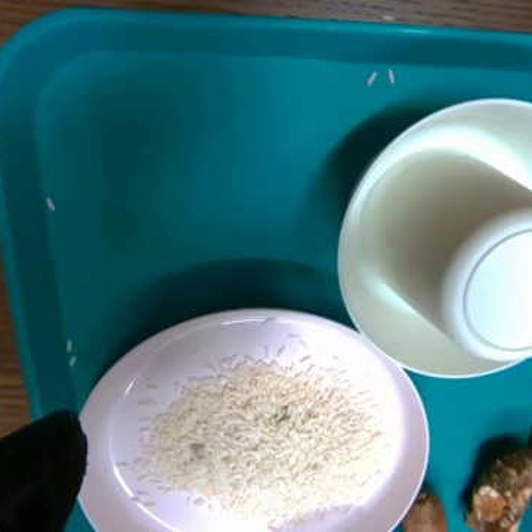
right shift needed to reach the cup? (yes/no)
Yes.
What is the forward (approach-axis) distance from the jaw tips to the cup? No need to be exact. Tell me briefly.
Only counting the approach direction, the cup is forward of the fingertip plane by 7cm.
